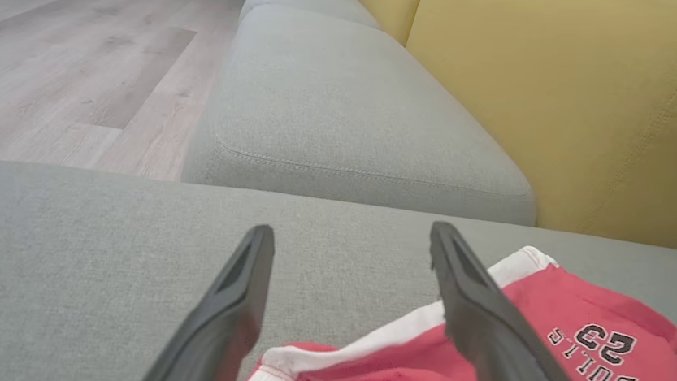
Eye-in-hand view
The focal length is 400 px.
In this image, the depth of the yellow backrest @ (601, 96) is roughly 24.3 in.
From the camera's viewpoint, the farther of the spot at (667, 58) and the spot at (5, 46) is the spot at (5, 46).
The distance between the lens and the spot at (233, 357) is 3.0 in.
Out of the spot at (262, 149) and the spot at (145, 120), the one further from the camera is the spot at (145, 120).
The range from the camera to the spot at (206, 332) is 2.9 in.
